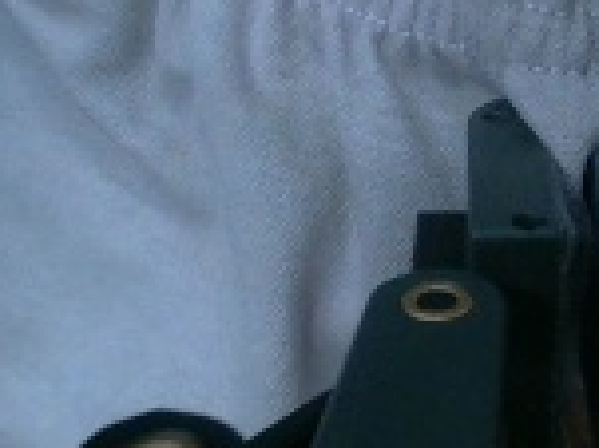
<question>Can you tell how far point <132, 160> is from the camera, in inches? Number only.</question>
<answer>5.6</answer>
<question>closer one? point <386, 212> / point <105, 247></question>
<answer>point <386, 212></answer>
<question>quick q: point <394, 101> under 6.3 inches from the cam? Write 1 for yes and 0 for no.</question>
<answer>1</answer>
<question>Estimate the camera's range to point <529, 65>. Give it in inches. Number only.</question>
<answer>3.8</answer>
